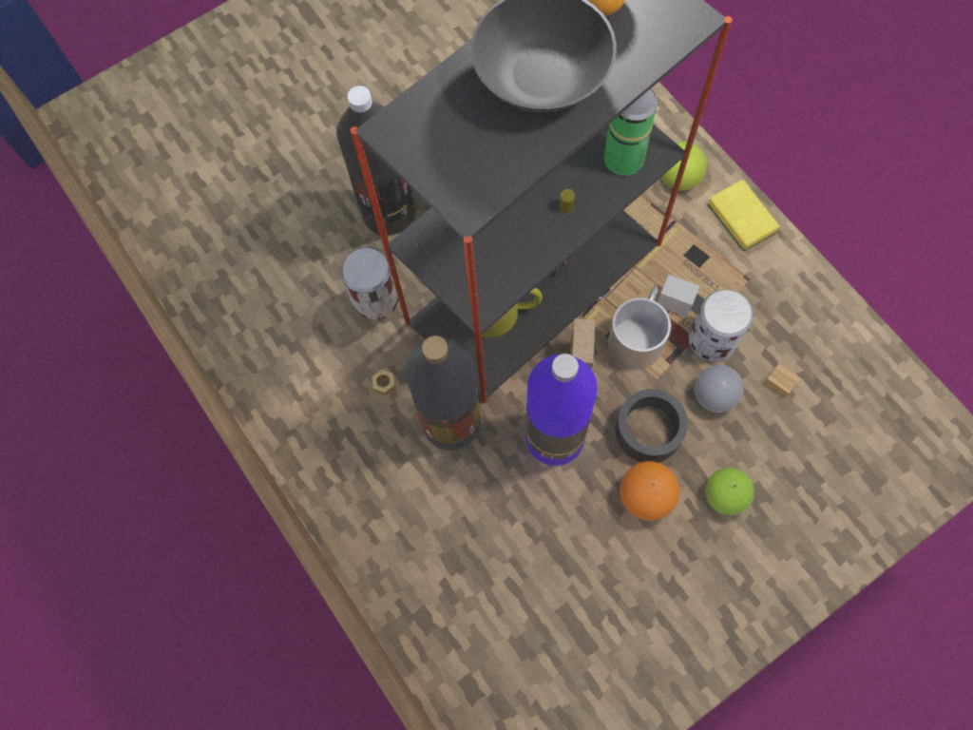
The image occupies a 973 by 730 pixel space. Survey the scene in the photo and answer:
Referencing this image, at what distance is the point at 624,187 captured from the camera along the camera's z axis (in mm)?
1246

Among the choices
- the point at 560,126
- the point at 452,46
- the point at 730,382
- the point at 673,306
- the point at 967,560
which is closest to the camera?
the point at 560,126

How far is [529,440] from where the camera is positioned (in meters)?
1.351

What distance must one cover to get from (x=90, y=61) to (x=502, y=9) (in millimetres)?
1834

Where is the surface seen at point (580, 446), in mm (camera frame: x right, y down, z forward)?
(133, 115, 1346)

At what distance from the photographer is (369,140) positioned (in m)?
0.981

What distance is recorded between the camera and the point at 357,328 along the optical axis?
1.479 metres

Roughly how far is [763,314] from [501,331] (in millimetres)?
407

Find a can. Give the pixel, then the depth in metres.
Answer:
[370,282], 1.384 metres

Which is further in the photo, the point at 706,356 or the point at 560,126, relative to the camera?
the point at 706,356

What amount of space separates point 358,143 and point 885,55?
6.118 ft

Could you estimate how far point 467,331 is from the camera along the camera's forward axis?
1462mm

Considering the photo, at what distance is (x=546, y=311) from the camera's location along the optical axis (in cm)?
147.0

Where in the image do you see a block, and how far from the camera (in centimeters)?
(782, 380), 140.8 centimeters

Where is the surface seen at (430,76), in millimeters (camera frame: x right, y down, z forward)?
(-59, -305, 1005)

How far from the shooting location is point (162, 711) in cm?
189.8

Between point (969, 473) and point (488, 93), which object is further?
point (969, 473)

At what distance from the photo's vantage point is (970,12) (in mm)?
2416

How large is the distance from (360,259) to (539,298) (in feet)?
0.885
